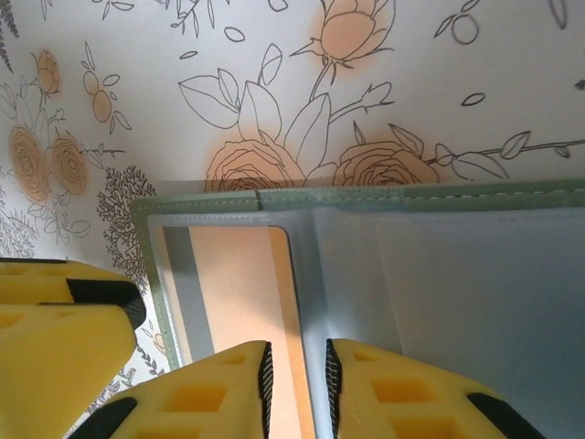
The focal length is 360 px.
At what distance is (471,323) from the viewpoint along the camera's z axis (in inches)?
3.10

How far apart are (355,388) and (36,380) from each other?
2.82 inches

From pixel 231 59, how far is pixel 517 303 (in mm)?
93

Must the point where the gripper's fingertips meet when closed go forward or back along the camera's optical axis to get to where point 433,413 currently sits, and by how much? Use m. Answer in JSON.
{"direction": "back", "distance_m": 0.036}

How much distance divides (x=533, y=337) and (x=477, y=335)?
1.1cm

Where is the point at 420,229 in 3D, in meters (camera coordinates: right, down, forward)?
(0.028, 0.002, 0.079)

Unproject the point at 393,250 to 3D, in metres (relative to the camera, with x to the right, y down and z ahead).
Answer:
(0.023, 0.007, 0.083)

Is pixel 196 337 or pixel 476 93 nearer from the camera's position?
pixel 476 93

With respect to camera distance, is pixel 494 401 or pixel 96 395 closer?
pixel 494 401

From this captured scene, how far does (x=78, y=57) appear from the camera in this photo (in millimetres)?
138

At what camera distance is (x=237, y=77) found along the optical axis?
0.331ft

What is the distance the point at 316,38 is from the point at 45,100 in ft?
0.457

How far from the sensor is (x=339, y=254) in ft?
0.302

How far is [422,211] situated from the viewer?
0.264ft

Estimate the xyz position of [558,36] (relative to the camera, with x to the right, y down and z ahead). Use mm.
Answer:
(47, -32, 63)

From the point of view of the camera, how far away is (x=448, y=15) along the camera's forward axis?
0.070 m

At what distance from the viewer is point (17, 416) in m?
0.077

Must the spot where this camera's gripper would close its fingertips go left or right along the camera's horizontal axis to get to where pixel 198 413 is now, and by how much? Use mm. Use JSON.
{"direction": "left", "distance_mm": 17}

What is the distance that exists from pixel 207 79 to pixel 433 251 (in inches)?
3.17

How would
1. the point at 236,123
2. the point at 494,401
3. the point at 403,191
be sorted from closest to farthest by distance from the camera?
1. the point at 494,401
2. the point at 403,191
3. the point at 236,123

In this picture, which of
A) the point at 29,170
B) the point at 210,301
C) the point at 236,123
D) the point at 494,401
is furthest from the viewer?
the point at 29,170

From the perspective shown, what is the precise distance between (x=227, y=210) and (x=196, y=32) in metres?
0.054

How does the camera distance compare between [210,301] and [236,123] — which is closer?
[236,123]

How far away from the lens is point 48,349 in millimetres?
83

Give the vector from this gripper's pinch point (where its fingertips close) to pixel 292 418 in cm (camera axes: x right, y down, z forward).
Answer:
(-0.2, 3.1, 2.5)

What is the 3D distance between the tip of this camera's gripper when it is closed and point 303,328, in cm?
1.1

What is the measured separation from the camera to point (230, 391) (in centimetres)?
6.5
